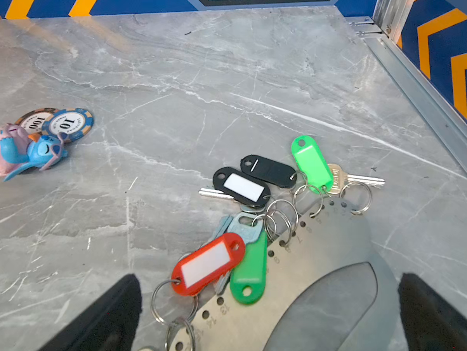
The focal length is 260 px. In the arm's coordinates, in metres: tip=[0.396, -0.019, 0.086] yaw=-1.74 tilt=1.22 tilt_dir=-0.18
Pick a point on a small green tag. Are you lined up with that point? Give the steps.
Small green tag: pixel (250, 272)
Spot straight below the gripper: (262, 328)
Offset right in the picture: about -0.008 m
Offset up in the picture: about 0.026 m
Picture right, in the arm's axes = (cos(yaw), sin(yaw)) = (cos(-1.74), sin(-1.74)) = (-0.168, -0.986)
Picture up, in the arm's axes = (-sin(yaw), cos(yaw)) = (0.986, -0.168)
Move = offset right * picture right + offset up * picture up = -0.008 * (-0.168, -0.986) + 0.026 * (0.986, -0.168) = (0.027, 0.004) m
Target = tip + move = (0.396, -0.019) + (0.027, 0.004) = (0.423, -0.015) m
Distance to move = sqrt(0.027^2 + 0.004^2) = 0.027 m
Lined up (within 0.02 m)? 0.027 >= 0.02, so no
